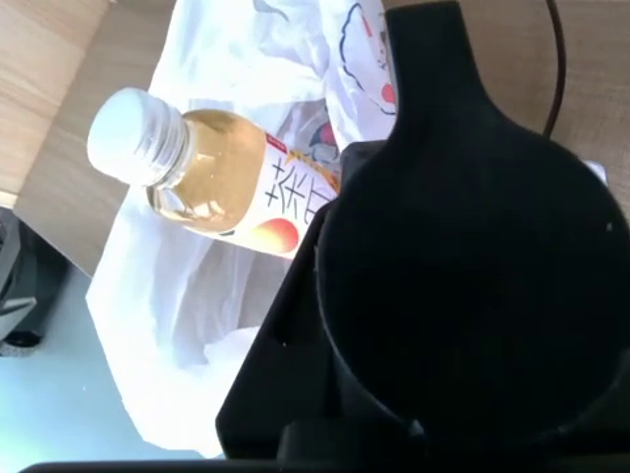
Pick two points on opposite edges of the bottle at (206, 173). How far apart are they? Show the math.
True span ≈ 6.2 cm
Edge pixels: (181, 224), (236, 115)
Span in the image = √((236 − 181)² + (224 − 115)²) = 122 px
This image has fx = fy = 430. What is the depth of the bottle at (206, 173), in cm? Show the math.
Depth = focal length × true span ÷ span in the image = 430 × 6.2 ÷ 122 = 21.9 cm
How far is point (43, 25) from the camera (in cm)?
56.2
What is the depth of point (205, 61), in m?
0.313
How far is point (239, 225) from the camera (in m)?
0.220
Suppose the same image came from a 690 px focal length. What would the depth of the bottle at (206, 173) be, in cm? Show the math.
Depth = focal length × true span ÷ span in the image = 690 × 6.2 ÷ 122 = 35.1 cm
